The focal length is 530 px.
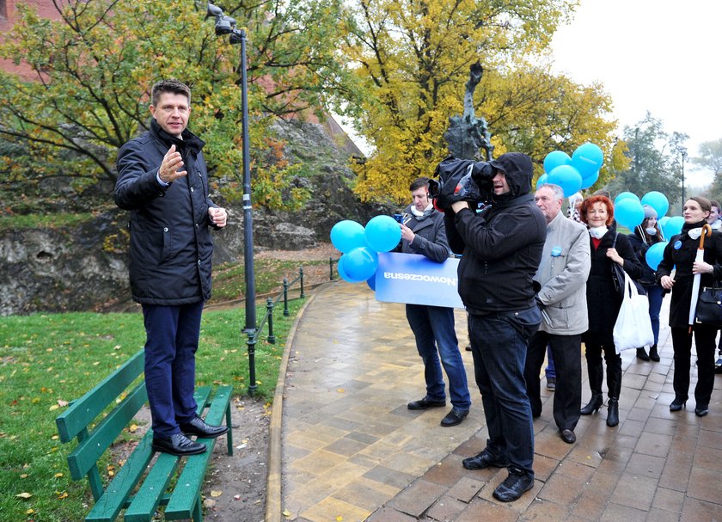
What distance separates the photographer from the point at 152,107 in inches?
115

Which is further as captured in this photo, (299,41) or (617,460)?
(299,41)

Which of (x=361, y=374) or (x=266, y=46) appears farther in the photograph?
(x=266, y=46)

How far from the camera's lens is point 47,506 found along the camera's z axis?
3238 mm

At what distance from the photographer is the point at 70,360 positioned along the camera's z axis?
6980 mm

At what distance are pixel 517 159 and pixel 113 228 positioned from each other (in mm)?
18752

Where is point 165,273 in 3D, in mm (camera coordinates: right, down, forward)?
(-1030, 63, 2811)

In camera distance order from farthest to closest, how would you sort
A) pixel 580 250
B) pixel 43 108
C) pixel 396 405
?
pixel 43 108 > pixel 396 405 > pixel 580 250

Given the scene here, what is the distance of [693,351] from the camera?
7.32 meters

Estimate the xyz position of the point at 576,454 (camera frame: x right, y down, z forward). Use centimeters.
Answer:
(159, 143, 395)

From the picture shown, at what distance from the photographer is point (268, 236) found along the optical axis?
997 inches

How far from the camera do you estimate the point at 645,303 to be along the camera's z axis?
183 inches

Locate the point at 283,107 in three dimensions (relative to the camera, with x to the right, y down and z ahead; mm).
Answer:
(-2357, -4663, 16172)

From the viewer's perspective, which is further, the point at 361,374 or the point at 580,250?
the point at 361,374

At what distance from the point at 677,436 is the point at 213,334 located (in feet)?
20.9

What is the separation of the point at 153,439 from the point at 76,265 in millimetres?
17545

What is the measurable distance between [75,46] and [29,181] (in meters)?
5.94

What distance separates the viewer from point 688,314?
4855 millimetres

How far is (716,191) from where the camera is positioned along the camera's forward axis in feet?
157

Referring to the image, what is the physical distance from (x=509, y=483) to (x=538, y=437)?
3.39 feet

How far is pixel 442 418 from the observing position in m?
4.68

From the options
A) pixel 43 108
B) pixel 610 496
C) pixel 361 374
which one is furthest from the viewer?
pixel 43 108

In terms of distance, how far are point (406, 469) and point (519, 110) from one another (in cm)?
1711
